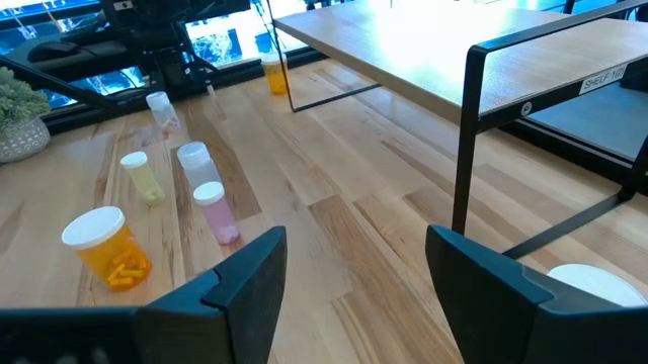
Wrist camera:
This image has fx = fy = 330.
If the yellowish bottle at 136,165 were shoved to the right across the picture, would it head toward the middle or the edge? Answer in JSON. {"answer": "the middle"}
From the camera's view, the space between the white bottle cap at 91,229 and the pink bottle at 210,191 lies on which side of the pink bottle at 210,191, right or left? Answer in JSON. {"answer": "left"}
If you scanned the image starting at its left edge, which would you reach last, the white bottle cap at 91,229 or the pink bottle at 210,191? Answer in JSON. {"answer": "the pink bottle"}
